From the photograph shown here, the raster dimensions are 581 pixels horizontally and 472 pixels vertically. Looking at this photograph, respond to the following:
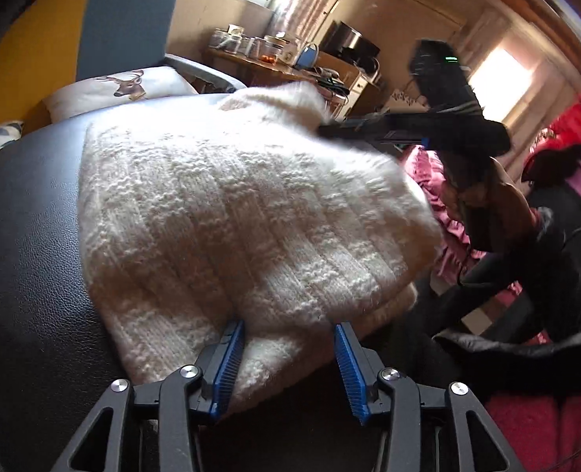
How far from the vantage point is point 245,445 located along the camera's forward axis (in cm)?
10.1

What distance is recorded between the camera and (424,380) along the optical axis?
0.186m

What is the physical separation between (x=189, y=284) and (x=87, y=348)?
89 millimetres

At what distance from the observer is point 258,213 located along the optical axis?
12.0cm

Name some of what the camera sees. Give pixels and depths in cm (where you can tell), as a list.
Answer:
- dark garment (525,349)
- cluttered wooden desk (282,62): 122.2 cm
- white knitted sweater (227,223): 11.3 cm
- deer-print pillow (120,87): 47.3 cm

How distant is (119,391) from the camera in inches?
2.15

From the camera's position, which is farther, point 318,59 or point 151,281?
point 318,59

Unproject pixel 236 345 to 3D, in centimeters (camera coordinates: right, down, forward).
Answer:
(-2.4, 4.7, 9.6)

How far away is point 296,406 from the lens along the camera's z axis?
0.430 feet

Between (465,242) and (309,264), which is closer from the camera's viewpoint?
(309,264)

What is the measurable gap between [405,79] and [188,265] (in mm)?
3017

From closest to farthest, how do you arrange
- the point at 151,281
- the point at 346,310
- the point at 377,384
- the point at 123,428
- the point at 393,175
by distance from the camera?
the point at 123,428 → the point at 377,384 → the point at 151,281 → the point at 346,310 → the point at 393,175

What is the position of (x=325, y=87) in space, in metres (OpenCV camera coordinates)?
(0.249, -1.076, 1.495)

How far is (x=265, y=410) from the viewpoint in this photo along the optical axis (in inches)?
4.82

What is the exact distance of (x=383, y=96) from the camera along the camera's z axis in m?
2.287

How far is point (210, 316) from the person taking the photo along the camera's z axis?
0.356ft

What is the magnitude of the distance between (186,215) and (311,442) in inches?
6.17

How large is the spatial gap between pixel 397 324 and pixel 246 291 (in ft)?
0.595
